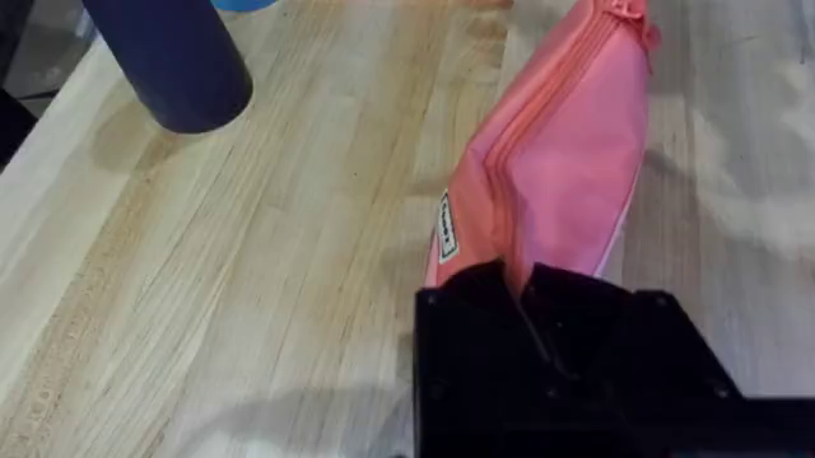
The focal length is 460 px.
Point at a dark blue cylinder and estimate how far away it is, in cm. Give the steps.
Position in the image: (168, 38)
Edge pixels: (127, 78), (220, 22)
Apparent span = √((220 − 127)² + (78 − 22)²) = 109 px
Physical span ≈ 6.7 cm
Distance from the camera = focal length × physical span ÷ apparent span = 460 × 6.7 ÷ 109 = 28.3 cm
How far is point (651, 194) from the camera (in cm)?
29.7
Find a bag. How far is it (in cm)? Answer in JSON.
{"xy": [536, 197], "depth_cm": 22.0}
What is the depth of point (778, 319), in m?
0.26
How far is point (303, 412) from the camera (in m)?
0.24
